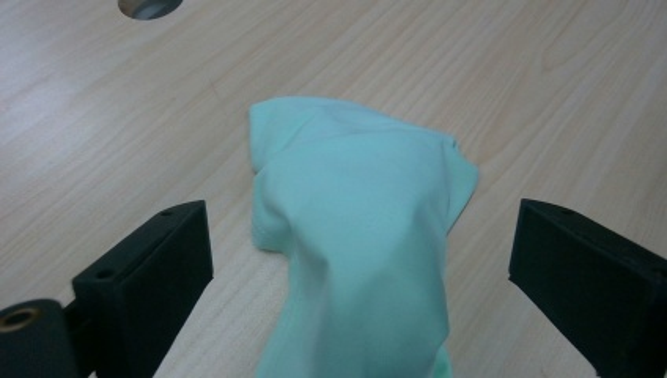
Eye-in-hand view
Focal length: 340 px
Operator: Let me know the depth of the point at (x=425, y=32). Measure in millimeters. Tell me briefly.
Robot: Around 245 millimeters.
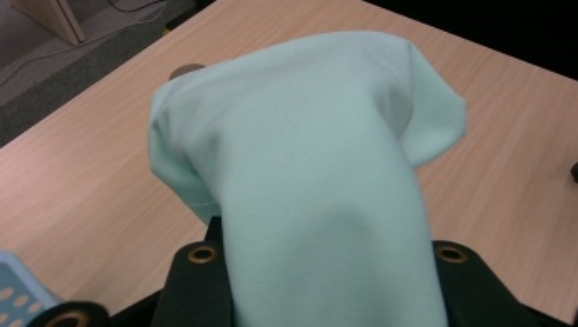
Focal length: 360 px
Operator: Let me know the depth of the point at (x=184, y=324). Measure in millimeters. Tell me briefly.
Robot: Around 59 millimeters.
